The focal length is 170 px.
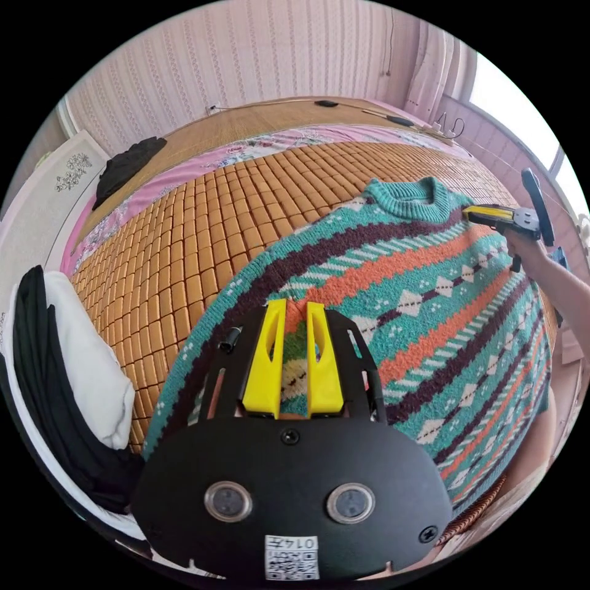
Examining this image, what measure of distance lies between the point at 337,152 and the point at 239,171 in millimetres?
371

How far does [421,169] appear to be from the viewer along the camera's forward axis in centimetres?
48.0

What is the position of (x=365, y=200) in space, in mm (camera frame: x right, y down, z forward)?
(162, -243, 357)

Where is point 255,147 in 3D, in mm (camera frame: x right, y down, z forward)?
(-180, -659, 557)

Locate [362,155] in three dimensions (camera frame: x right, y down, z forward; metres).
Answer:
(0.246, -0.555, 0.495)

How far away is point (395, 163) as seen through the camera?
48.1 cm

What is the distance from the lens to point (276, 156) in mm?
508

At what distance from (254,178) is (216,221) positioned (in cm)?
20.4

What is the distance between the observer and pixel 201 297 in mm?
313

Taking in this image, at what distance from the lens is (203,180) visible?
1.592 ft

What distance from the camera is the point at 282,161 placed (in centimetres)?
48.8

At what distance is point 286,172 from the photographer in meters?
0.46

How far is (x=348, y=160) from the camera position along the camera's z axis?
1.567 feet

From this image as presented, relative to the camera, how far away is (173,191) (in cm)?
48.7
